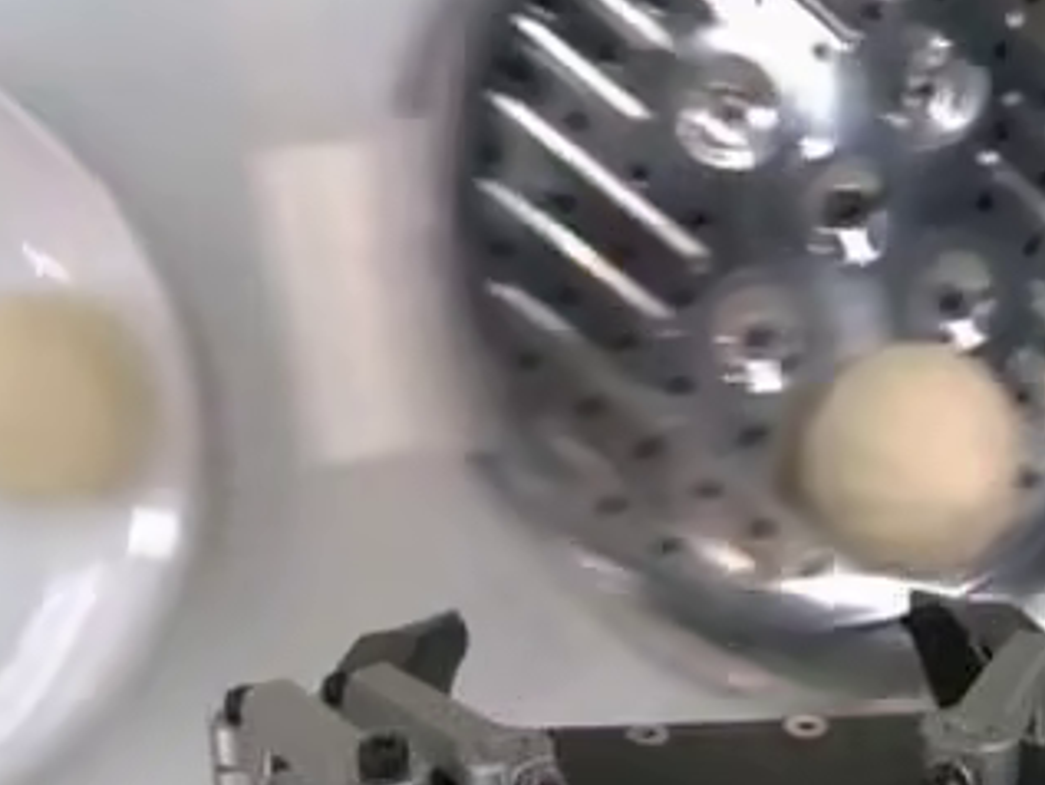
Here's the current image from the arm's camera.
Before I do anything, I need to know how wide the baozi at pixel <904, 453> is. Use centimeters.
7.4 cm, roughly.

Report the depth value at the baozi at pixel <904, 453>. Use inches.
Estimated at 13.5 in.

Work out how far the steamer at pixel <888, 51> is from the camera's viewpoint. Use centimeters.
Roughly 36.7 cm.

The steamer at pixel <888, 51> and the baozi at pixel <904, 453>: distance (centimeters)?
They're about 13.6 cm apart.

